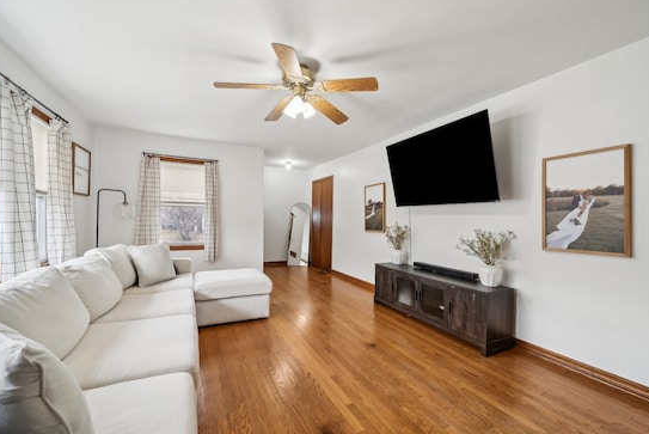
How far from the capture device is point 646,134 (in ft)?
6.17

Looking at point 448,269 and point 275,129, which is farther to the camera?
point 275,129

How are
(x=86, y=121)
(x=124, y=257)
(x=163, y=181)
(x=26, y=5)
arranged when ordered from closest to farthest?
(x=26, y=5) < (x=124, y=257) < (x=86, y=121) < (x=163, y=181)

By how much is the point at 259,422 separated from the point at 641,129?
3.19m

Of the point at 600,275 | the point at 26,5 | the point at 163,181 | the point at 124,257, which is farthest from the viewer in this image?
the point at 163,181

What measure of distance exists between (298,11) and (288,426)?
96.4 inches

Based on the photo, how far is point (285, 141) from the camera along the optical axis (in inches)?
181

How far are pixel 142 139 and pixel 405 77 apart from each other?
4.01 metres

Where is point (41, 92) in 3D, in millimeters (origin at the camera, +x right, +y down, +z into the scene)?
(-2595, -1145, 2618)

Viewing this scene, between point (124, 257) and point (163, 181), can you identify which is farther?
point (163, 181)

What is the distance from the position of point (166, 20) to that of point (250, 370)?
2522 millimetres

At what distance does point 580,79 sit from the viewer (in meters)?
2.19

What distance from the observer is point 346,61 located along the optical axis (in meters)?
2.17

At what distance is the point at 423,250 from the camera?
370cm

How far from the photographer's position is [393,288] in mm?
3583

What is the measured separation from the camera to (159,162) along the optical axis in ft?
14.5

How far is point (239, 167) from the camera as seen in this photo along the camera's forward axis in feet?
16.3

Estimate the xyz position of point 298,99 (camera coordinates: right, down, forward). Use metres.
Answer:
(-0.21, -0.93, 2.21)

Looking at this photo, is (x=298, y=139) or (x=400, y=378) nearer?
(x=400, y=378)

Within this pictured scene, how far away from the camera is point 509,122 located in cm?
269

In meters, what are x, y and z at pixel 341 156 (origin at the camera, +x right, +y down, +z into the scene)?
(0.35, -1.24, 5.60)

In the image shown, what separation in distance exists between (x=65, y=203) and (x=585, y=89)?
15.9 feet

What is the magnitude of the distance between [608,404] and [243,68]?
3613 mm
